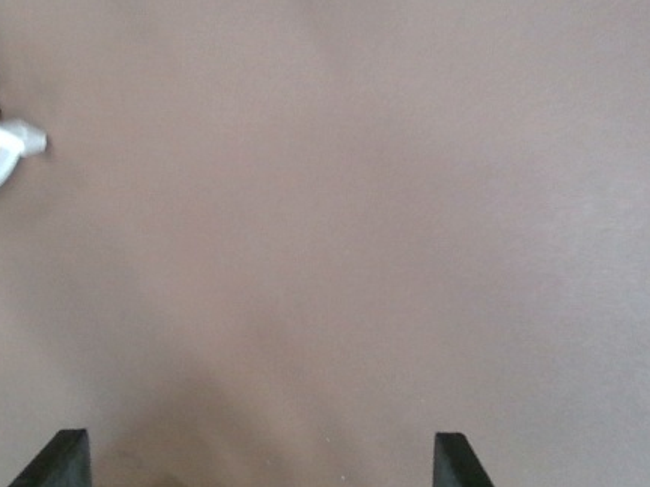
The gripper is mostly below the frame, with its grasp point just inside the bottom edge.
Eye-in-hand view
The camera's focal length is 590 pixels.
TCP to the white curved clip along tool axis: 0.221 m.
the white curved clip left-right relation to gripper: Left.
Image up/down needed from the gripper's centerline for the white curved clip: Up.
